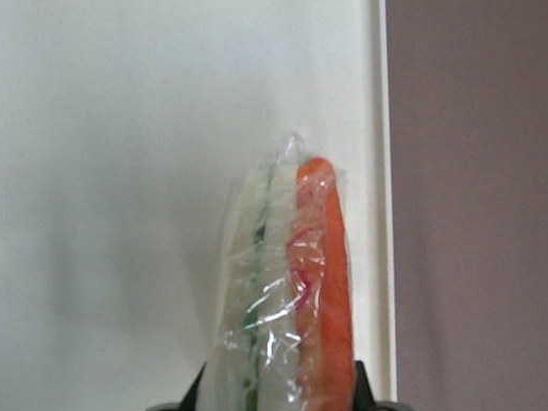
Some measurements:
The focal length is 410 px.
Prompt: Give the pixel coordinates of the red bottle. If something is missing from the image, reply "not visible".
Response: not visible

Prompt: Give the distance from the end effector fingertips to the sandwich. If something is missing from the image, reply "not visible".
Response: 4.4 cm, roughly.

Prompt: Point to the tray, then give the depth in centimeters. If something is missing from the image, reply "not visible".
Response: (97, 140), 19.6 cm

